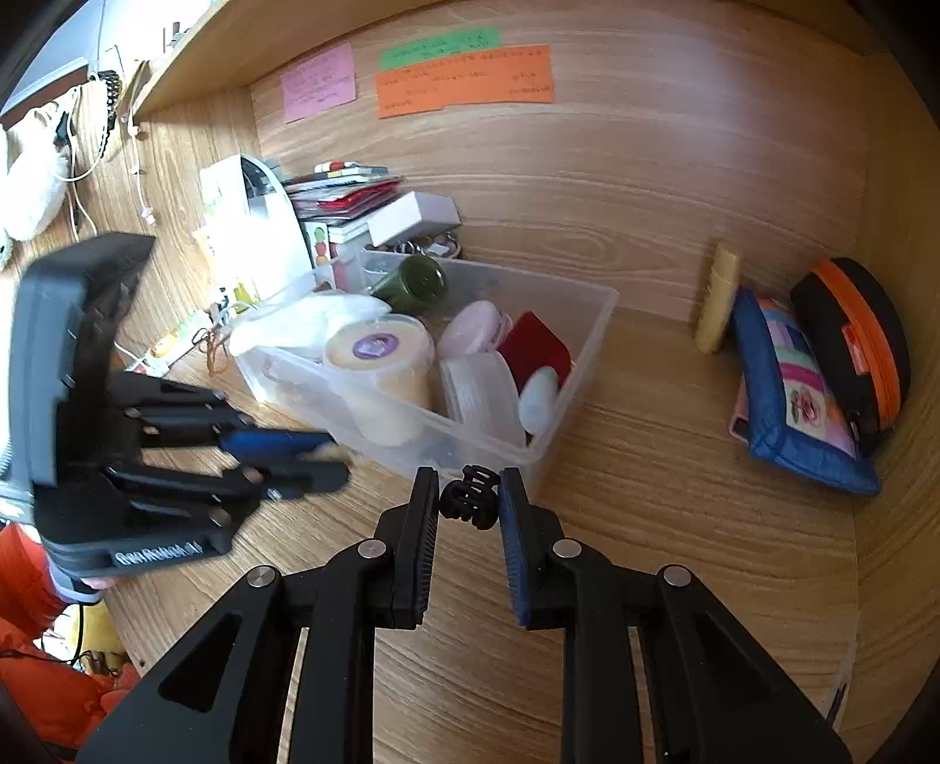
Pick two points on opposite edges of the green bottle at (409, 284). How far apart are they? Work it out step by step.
Physical size ≈ 3.8 cm
Edges: (394, 268), (432, 309)
Apparent size = √((432 - 394)² + (309 - 268)²) = 56 px
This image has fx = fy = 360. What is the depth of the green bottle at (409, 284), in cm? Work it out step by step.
Depth = focal length · physical size / apparent size = 360 · 3.8 / 56 = 24.4 cm
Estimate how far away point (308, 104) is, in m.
0.35
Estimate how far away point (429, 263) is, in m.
0.25
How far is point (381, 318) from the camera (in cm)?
23.1
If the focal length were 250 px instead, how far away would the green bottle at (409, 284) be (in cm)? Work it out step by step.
Depth = focal length · physical size / apparent size = 250 · 3.8 / 56 = 17.0 cm
